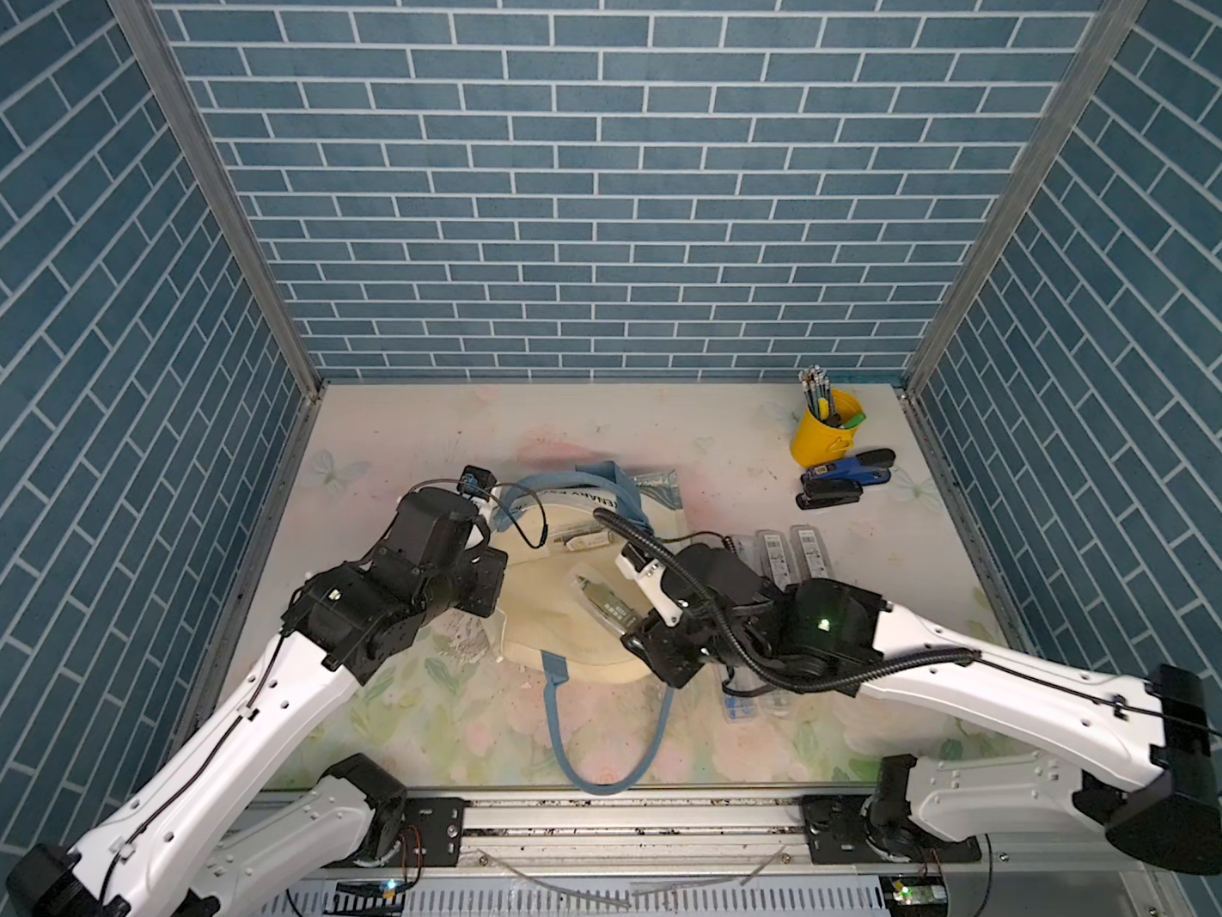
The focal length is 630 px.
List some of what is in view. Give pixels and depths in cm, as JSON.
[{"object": "blue stapler", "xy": [873, 466], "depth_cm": 107.2}, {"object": "aluminium base rail", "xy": [565, 867], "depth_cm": 73.7}, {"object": "yellow pen holder cup", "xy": [815, 443], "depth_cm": 104.6}, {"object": "black stapler", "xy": [817, 492], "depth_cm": 104.8}]
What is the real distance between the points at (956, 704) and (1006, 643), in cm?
57.6
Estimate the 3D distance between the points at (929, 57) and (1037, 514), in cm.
66.6
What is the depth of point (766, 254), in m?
1.062
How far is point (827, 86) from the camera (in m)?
0.862
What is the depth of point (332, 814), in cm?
59.8
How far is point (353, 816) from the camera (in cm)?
61.5
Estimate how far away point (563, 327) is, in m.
1.187
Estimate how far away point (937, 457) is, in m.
1.194
